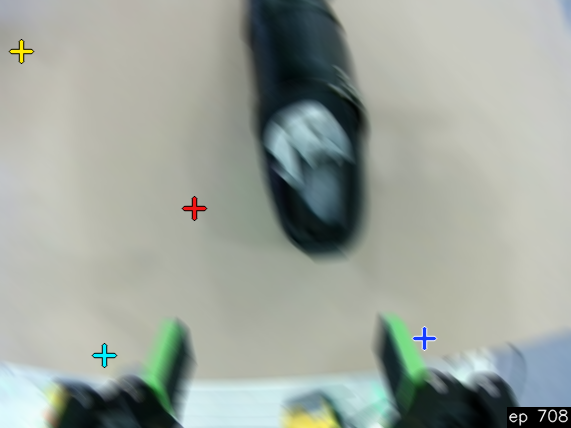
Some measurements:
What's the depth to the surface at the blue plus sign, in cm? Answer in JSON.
{"value_cm": 35.4}
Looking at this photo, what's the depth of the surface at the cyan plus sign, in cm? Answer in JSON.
{"value_cm": 39.8}
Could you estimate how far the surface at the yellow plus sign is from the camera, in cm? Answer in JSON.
{"value_cm": 34.0}
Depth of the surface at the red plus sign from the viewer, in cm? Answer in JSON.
{"value_cm": 35.3}
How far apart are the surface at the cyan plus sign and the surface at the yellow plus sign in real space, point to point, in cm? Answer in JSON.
{"value_cm": 41.4}
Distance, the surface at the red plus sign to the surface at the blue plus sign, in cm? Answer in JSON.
{"value_cm": 28.0}
